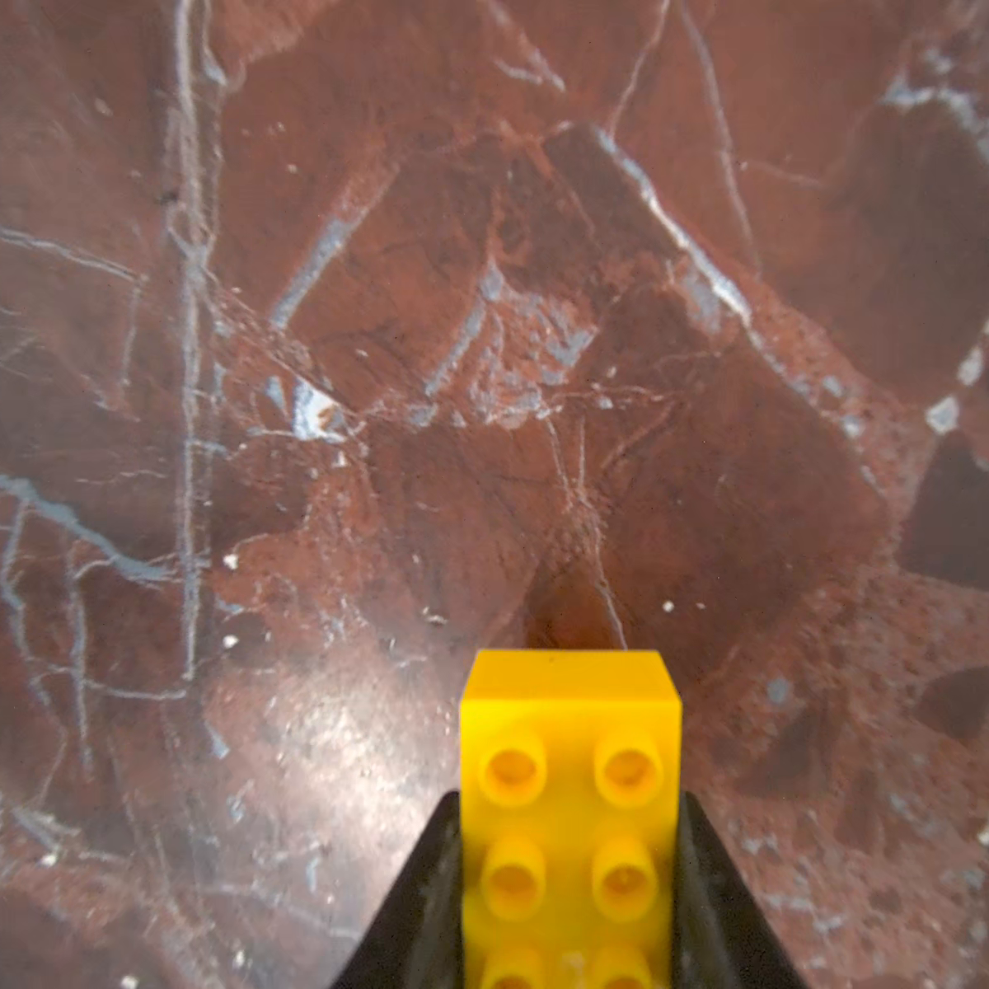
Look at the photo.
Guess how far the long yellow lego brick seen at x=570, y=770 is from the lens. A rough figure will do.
3 inches.
